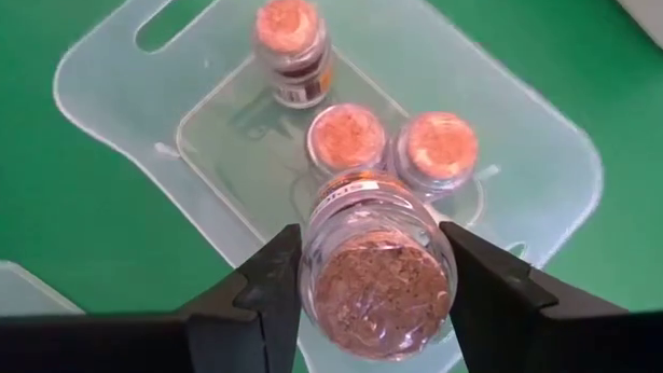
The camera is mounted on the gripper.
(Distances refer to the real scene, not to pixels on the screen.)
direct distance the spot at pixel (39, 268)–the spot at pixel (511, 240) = 0.292 meters.
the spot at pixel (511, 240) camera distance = 0.209 meters.
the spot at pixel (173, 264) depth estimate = 0.215 meters.
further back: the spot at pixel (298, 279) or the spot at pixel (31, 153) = The spot at pixel (31, 153).
